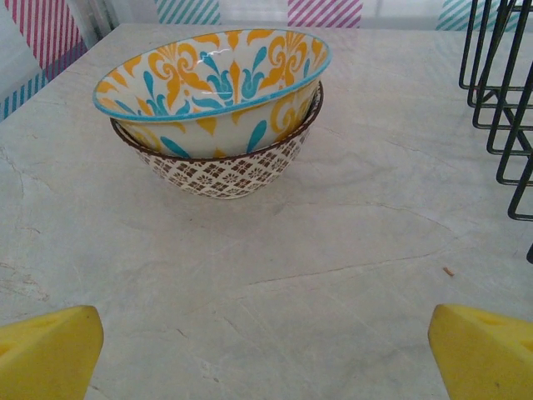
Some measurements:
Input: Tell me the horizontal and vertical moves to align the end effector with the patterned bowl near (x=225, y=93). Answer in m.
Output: 0.025 to the left, 0.040 up
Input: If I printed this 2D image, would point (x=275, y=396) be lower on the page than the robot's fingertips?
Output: yes
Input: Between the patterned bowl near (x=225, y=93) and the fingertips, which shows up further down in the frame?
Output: the fingertips
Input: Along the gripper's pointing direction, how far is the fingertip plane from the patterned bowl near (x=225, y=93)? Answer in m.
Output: 0.164
